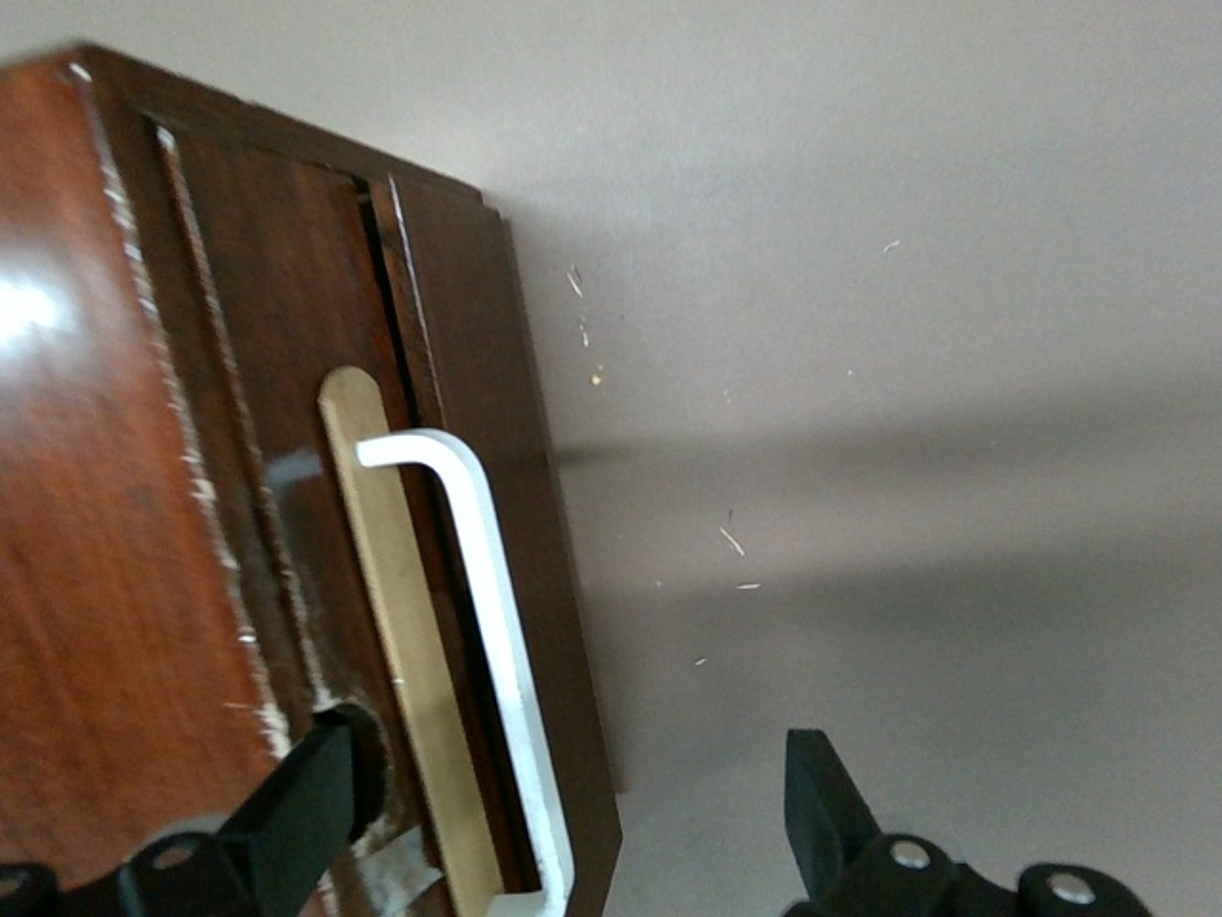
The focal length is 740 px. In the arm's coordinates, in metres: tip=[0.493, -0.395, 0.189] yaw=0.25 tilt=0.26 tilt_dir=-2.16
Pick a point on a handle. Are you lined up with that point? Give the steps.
Handle: pixel (434, 449)
Where the gripper would land: (676, 489)
Gap right in the image ≈ -0.047 m
Gap up in the image ≈ 0.057 m
Image right, in the arm's axes = (cos(yaw), sin(yaw)) = (cos(0.25), sin(0.25)) = (0.969, 0.247)
Image up, in the arm's axes = (-sin(yaw), cos(yaw)) = (-0.247, 0.969)
Move = gap right × image right + gap up × image up = -0.047 × (0.969, 0.247) + 0.057 × (-0.247, 0.969) = (-0.060, 0.044) m
New position = tip + move = (0.493, -0.395) + (-0.060, 0.044) = (0.433, -0.351) m
Length of the move = √((-0.060)² + 0.044²) = 0.074 m
Lined up (within 0.02 m)? 0.074 ≥ 0.02, so no
